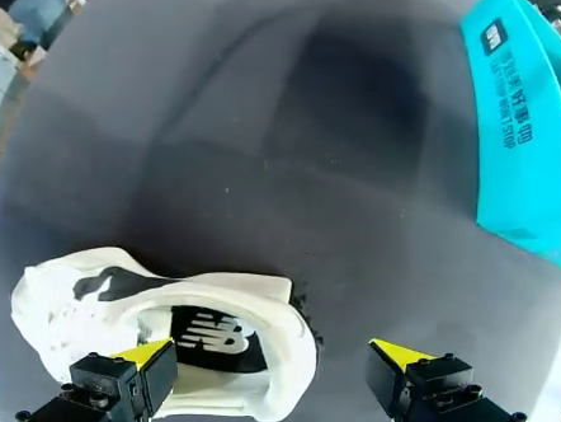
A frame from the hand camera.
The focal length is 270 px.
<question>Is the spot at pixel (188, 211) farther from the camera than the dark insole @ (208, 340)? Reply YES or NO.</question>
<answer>YES</answer>
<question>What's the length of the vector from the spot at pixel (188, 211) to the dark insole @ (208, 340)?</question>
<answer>About 11cm</answer>
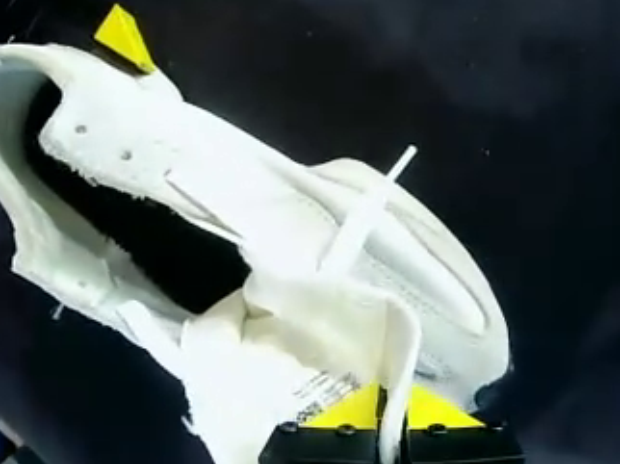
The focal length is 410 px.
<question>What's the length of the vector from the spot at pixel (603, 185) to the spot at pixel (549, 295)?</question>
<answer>About 6cm</answer>
